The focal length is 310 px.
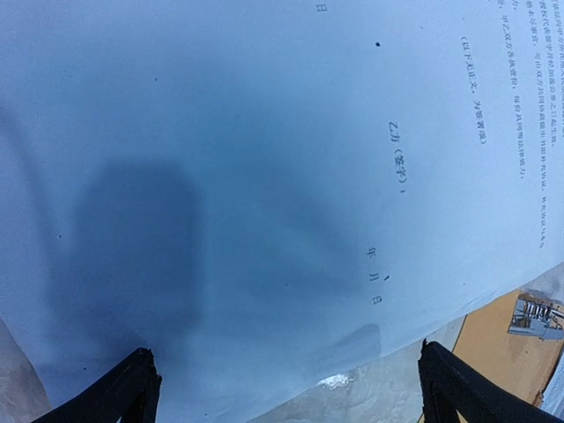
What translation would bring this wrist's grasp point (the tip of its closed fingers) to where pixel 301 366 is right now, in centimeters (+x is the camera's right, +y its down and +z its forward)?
(0.7, 1.2, 2.3)

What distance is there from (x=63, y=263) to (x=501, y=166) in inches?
7.30

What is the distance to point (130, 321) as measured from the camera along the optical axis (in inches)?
3.61

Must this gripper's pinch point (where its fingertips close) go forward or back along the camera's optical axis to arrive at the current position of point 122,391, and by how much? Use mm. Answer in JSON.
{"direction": "back", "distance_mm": 23}

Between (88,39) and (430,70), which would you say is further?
(430,70)

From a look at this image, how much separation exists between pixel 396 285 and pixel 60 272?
0.425 ft

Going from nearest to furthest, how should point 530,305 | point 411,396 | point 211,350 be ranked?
point 211,350 → point 411,396 → point 530,305

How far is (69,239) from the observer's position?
0.083 m

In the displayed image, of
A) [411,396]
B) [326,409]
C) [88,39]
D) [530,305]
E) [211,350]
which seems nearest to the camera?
[88,39]

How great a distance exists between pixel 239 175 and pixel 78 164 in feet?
0.174

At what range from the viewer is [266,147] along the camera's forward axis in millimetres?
103

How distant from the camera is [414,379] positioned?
14.8 cm

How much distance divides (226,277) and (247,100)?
6.0cm

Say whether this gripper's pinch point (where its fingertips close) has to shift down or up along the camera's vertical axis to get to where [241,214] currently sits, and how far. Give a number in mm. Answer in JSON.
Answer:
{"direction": "up", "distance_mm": 50}

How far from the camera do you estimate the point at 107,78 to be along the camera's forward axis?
82mm

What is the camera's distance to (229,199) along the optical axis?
101 millimetres

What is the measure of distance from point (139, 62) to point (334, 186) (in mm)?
80

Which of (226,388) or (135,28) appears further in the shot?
(226,388)

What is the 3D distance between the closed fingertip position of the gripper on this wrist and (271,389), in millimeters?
30

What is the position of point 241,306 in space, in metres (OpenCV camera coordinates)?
(-0.015, 0.033, 0.106)

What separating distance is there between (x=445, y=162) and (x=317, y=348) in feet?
0.313

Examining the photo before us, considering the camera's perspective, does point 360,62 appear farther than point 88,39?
Yes

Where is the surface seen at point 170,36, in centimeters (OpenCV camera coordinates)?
(-3.7, -5.8, 8.7)

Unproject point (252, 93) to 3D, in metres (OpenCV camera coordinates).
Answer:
(-0.010, -0.040, 0.099)

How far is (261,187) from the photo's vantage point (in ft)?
0.343

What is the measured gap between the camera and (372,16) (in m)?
0.102

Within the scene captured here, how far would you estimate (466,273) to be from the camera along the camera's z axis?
13.4 cm
